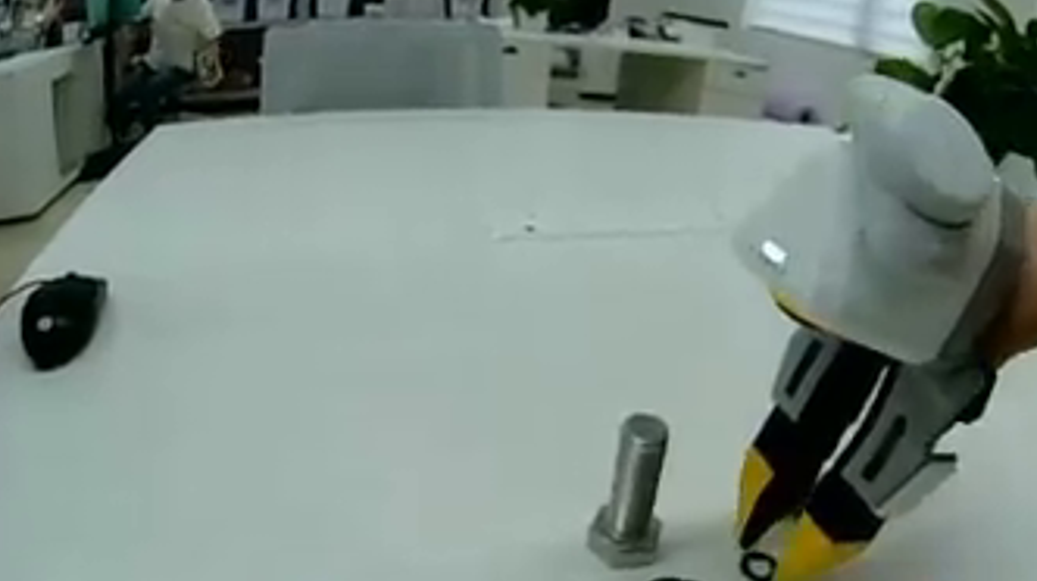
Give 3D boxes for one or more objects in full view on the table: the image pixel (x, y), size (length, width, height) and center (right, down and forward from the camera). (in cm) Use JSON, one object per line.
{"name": "silver metal bolt", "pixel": [626, 532], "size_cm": [3.0, 1.8, 6.6], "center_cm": [4.5, 8.5, 25.3]}

